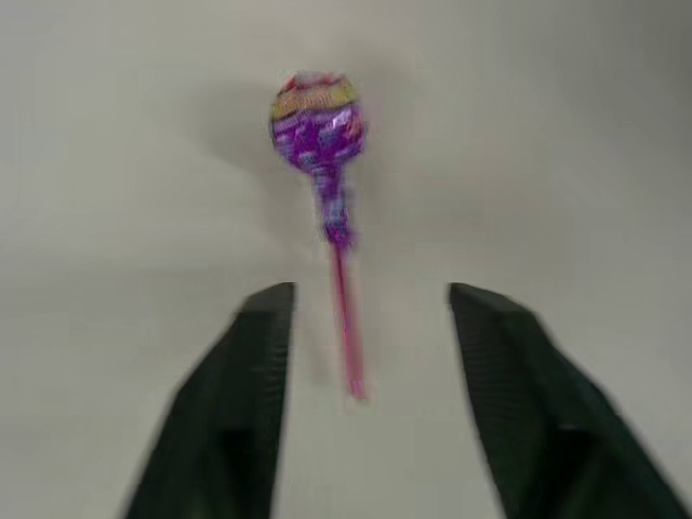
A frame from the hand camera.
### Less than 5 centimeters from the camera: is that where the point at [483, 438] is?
No.

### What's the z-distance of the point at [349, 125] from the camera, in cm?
11.6 centimeters.

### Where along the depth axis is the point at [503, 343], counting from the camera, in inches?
2.9 inches.

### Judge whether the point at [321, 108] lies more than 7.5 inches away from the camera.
No.

